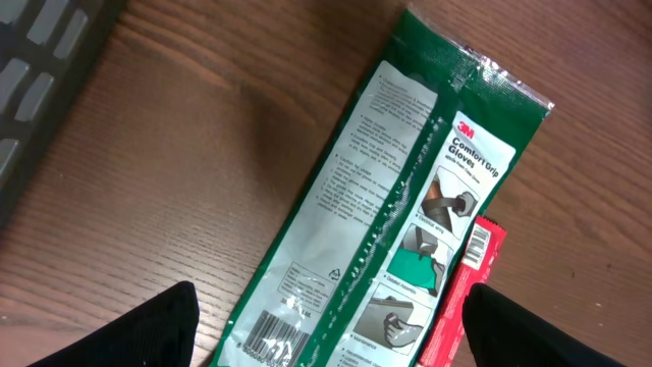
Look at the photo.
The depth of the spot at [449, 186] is 0.244 meters.
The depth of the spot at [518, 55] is 0.276 meters.
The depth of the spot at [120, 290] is 0.217 meters.
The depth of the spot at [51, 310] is 0.209 meters.
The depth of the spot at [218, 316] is 0.228 meters.
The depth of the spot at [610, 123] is 0.294 meters.
